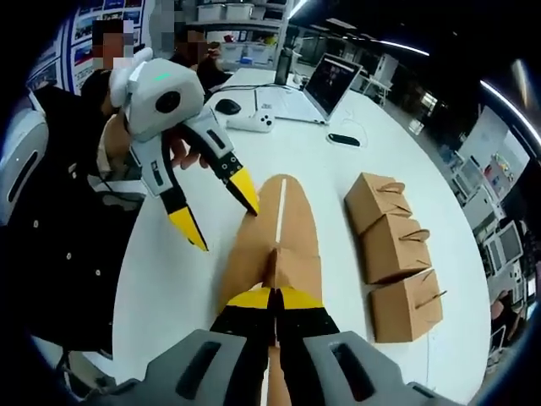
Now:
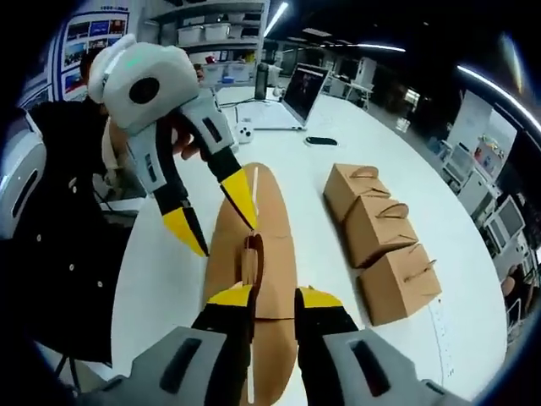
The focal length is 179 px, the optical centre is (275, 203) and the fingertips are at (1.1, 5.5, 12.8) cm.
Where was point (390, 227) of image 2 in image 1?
[410, 250]
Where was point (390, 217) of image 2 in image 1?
[411, 240]
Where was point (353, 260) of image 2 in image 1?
[368, 275]
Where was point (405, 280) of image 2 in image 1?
[416, 307]
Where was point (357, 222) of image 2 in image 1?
[379, 239]
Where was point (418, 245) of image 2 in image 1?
[431, 272]
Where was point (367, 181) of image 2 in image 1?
[392, 197]
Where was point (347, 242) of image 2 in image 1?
[364, 256]
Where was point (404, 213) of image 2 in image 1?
[424, 237]
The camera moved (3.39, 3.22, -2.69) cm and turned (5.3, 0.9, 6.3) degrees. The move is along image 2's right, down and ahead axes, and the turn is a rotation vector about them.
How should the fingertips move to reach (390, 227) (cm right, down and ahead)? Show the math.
Same point in image 1: (410, 250)
Lens distortion: too large to triangulate
Depth ≈ 23.1 cm
Right of the camera ≈ 17.6 cm
Down from the camera ≈ 3.6 cm
Offset = (right, down, depth) - fingertips = (17.6, 3.6, 23.1) - (1.1, 5.5, 12.8) = (16.5, -1.9, 10.3) cm
Would closing now pinch that exact spot? no
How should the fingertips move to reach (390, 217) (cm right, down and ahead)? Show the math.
Same point in image 1: (411, 240)
Lens distortion: too large to triangulate
Depth ≈ 24.3 cm
Right of the camera ≈ 18.5 cm
Down from the camera ≈ 2.2 cm
Offset = (right, down, depth) - fingertips = (18.5, 2.2, 24.3) - (1.1, 5.5, 12.8) = (17.4, -3.3, 11.5) cm
Would closing now pinch that exact spot? no
